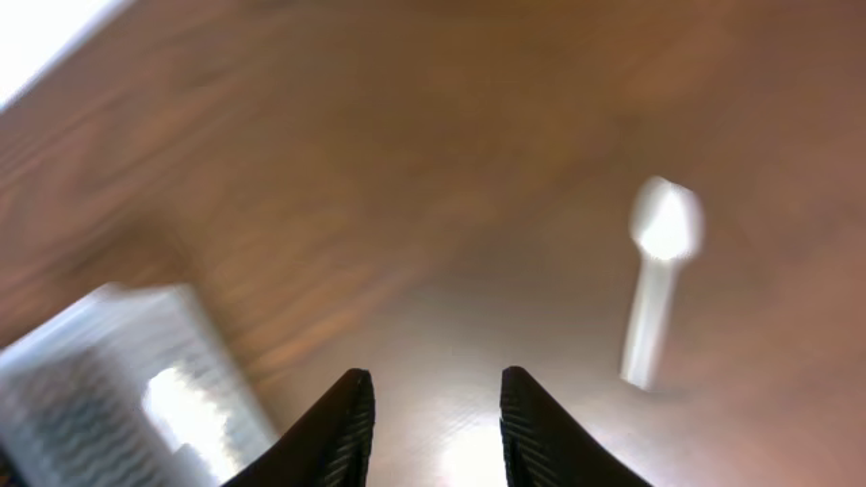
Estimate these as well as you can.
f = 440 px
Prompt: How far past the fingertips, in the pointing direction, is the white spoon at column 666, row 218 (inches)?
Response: 10.2 inches

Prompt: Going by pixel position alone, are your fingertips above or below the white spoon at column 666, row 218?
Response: below

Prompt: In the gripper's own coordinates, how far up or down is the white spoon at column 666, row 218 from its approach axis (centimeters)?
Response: 5.9 centimeters down

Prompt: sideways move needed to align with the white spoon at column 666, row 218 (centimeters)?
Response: 19.0 centimeters to the right

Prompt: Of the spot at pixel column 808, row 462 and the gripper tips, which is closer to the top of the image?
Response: the gripper tips

